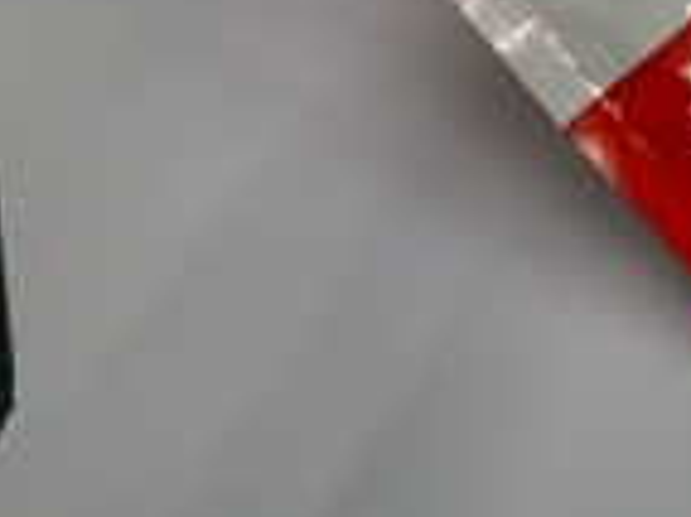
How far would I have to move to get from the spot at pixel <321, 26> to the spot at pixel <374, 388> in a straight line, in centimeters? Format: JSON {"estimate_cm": 8.3}
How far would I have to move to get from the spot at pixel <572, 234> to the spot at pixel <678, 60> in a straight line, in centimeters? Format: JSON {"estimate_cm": 3.9}
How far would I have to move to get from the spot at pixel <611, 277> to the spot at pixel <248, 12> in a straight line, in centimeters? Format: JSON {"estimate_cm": 9.7}
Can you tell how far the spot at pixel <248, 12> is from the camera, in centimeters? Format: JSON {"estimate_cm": 22.9}
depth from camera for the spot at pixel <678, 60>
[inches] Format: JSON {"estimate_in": 7.0}
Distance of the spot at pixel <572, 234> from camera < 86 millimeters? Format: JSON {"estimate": false}
